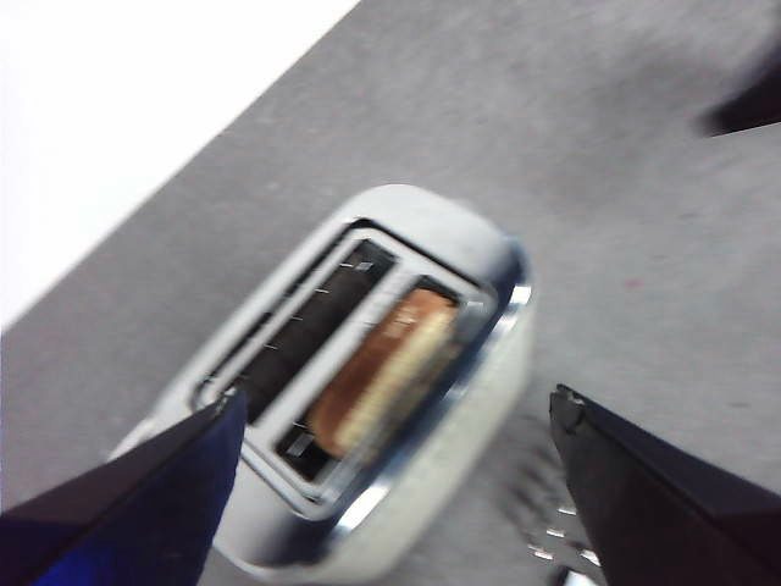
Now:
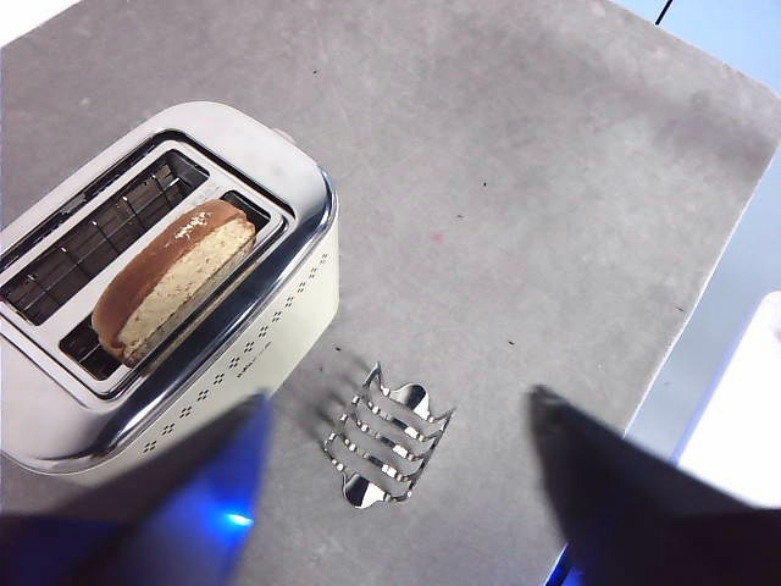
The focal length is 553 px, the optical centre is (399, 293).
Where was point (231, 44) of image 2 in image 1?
[398, 109]
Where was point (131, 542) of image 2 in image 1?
on the gripper
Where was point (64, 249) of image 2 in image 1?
[270, 346]
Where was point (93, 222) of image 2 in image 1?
[295, 317]
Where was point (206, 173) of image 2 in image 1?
[398, 259]
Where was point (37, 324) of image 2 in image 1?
[251, 422]
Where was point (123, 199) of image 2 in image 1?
[320, 291]
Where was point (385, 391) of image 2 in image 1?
hidden
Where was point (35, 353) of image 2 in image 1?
[252, 458]
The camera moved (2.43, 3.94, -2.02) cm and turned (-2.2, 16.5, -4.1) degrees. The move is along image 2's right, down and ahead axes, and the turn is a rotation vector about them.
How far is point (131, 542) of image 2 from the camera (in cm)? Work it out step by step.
Same point in image 1: it moves with the camera, so can't triangulate
Estimated depth ≈ 7.5 cm
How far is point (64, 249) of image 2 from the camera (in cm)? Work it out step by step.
Same point in image 1: (270, 346)
Lens distortion: small
Without the rotation = (270, 346) rotated by (2.2, -16.5, 4.1) degrees = (82, 313)
Shift in y = 313 - 249 = 64 px
Pixels from centre = 313 - 293 = 20 px
Depth = (focal length × move down - pixels from centre × move ahead) / shift = (553 × 3.94 - 20 × (-2.02)) / 64 = (2178.82 - (-40.4)) / 64 = 2219.22 / 64 = 34.7 cm
